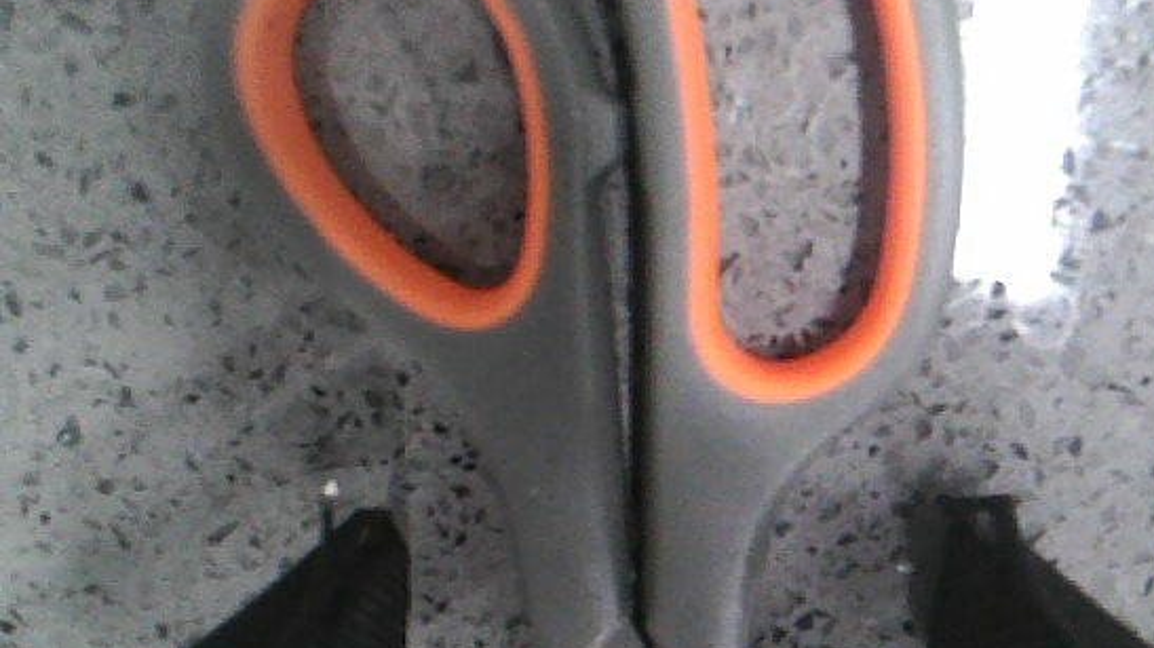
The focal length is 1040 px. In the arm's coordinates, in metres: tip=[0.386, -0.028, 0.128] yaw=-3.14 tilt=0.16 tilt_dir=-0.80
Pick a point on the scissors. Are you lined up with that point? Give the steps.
Scissors: at (640, 539)
Where the gripper would land: (674, 585)
Offset right in the image ≈ -0.005 m
Offset up in the image ≈ 0.004 m
Image right, in the arm's axes = (cos(yaw), sin(yaw)) = (cos(-3.14), sin(-3.14)) = (-1.000, -0.002)
Image up, in the arm's axes = (-sin(yaw), cos(yaw)) = (0.002, -1.000)
Move = offset right × image right + offset up × image up = -0.005 × (-1.000, -0.002) + 0.004 × (0.002, -1.000) = (0.005, -0.004) m
Target = tip + move = (0.386, -0.028) + (0.005, -0.004) = (0.391, -0.032) m
Length of the move = √(0.005² + (-0.004)²) = 0.006 m
Lined up (within 0.02 m)? 0.006 < 0.02, so yes
